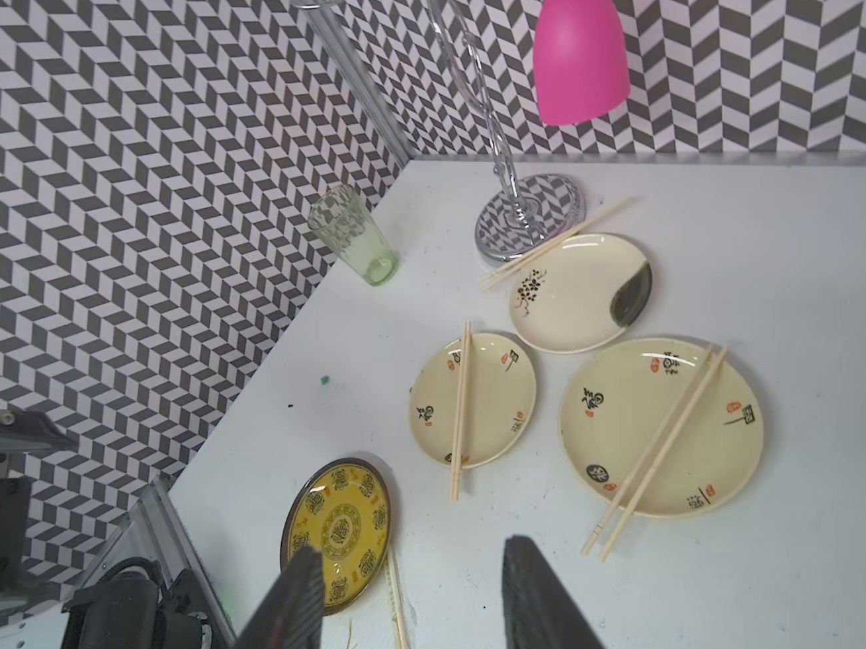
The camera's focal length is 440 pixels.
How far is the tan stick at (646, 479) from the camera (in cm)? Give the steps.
True size: about 19.7 cm
Edges: (599, 558), (727, 348)
Size in pixels = sqrt((727 - 599)^2 + (558 - 348)^2) = 246 px
Depth = focal length * true size / size in pixels = 440 * 19.7 / 246 = 35.2 cm
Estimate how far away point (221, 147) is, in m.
0.688
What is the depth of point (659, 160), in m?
0.544
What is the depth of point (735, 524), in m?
0.323
